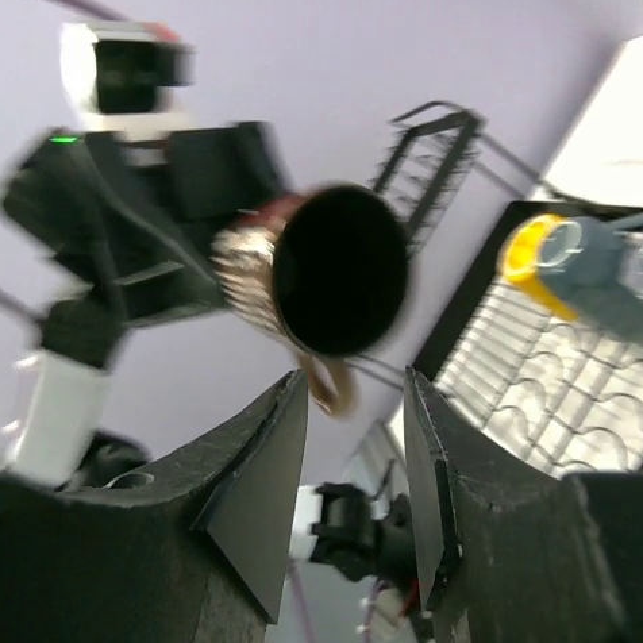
- Q: how far are the fingertips from the rack near <573, 399>? Use centimeters. Leave out the unit.
= 43.8
